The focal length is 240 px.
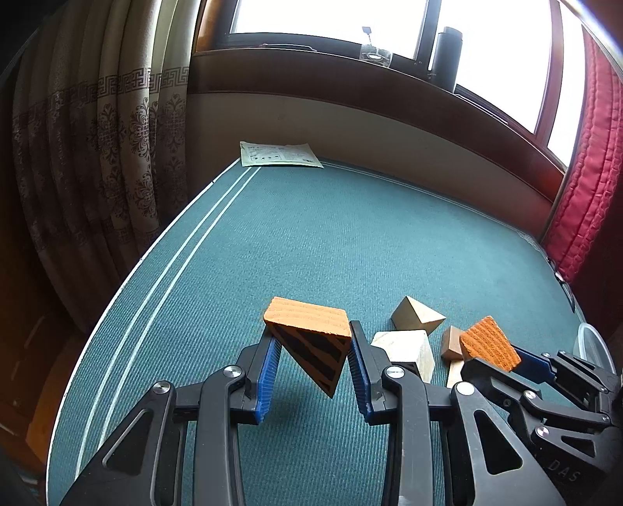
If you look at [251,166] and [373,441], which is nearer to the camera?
[373,441]

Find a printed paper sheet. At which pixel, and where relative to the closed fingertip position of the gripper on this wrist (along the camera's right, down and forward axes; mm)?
(278,155), offset (-60, -236, 279)

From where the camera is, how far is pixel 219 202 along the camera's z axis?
275 millimetres

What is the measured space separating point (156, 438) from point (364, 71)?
583 mm

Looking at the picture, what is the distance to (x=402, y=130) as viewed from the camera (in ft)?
1.452

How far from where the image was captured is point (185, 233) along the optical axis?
224 millimetres

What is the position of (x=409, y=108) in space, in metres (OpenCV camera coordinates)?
(0.214, -0.338, 0.410)

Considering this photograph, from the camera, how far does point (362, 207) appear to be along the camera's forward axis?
1.090ft

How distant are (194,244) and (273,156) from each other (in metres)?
0.260

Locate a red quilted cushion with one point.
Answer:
(592,175)

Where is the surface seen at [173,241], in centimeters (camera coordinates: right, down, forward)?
(-13.9, -2.3, 21.2)

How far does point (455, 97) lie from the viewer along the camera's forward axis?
1.208 feet

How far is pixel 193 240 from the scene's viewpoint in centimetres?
21.9

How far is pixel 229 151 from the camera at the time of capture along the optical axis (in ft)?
1.671

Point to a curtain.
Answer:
(97,156)

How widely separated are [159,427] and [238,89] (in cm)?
59.0

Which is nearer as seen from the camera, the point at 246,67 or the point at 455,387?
the point at 455,387

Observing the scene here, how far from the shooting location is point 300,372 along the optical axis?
0.148 meters

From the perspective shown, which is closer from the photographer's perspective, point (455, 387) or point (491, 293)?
point (455, 387)

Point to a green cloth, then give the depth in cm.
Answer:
(351, 241), 26.5 cm
